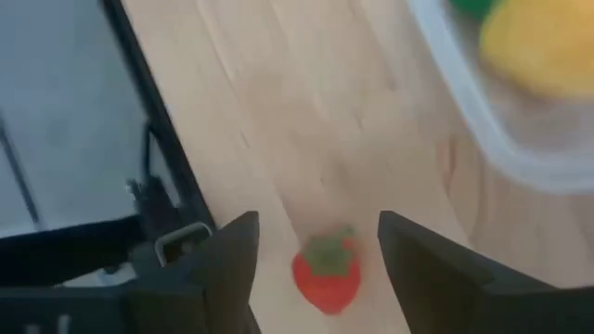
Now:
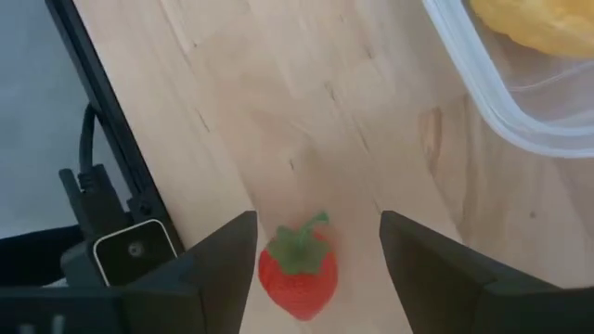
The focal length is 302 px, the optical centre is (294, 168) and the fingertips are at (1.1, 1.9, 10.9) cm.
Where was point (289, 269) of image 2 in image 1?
[318, 272]
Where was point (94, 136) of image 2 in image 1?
[150, 150]
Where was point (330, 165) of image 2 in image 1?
[356, 182]
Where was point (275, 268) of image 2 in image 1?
[307, 271]
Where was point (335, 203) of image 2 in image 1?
[360, 215]
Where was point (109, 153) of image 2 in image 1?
[162, 164]
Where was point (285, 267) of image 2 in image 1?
[315, 270]
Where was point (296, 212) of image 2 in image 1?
[326, 222]
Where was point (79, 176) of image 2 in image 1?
[140, 185]
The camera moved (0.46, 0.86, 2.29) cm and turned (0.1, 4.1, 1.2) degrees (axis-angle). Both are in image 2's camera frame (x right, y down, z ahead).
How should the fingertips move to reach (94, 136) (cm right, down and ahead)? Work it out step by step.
In image 1: (150, 150)
Lens distortion: small
Without the rotation = (150, 150) rotated by (-0.1, -4.1, -1.2) degrees = (122, 153)
Parallax in x = 122 - 94 = 28 px
Pixels from centre = 122 - 294 = -172 px
Depth = (focal length * move right - pixels from centre * move ahead) / parallax = (302 * 0.46 - (-172) * 2.29) / 28 = (138.92 - (-393.88)) / 28 = 532.8 / 28 = 19.0 cm
Right of the camera = (x - centre x) * depth / focal length = (94 - 294) * 19.0 / 302 = -12.6 cm
Down from the camera = (y - centre y) * depth / focal length = (136 - 168) * 19.0 / 302 = -2.0 cm
From the fingertips = (right, down, depth) - fingertips = (-12.6, -2.0, 19.0) - (1.1, 1.9, 10.9) = (-13.7, -3.9, 8.1) cm
Is that point where the fingertips would close? no
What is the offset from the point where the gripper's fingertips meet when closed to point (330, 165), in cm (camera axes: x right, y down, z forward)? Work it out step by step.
In image 1: (356, 182)
Lens distortion: small
Without the rotation = (356, 182) rotated by (-0.1, -4.1, -1.2) degrees = (334, 181)
Parallax in y = 181 - 165 = 16 px
Pixels from centre = 181 - 168 = 13 px
Depth = (focal length * move down - pixels from centre * move ahead) / parallax = (302 * 0.86 - 13 * 2.29) / 16 = (259.72 - 29.77) / 16 = 229.95 / 16 = 14.4 cm
Right of the camera = (x - centre x) * depth / focal length = (330 - 294) * 14.4 / 302 = 1.7 cm
Down from the camera = (y - centre y) * depth / focal length = (165 - 168) * 14.4 / 302 = -0.1 cm
From the fingertips = (right, down, depth) - fingertips = (1.7, -0.1, 14.4) - (1.1, 1.9, 10.9) = (0.6, -2.0, 3.5) cm
Is that point where the fingertips would close? no
